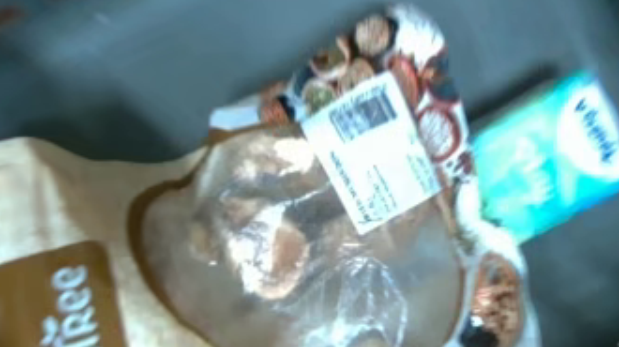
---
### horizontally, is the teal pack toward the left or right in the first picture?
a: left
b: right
b

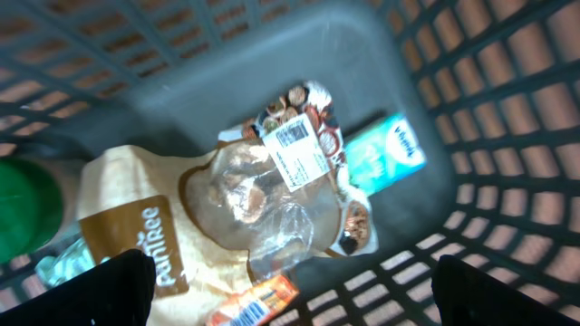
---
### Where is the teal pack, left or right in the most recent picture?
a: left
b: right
b

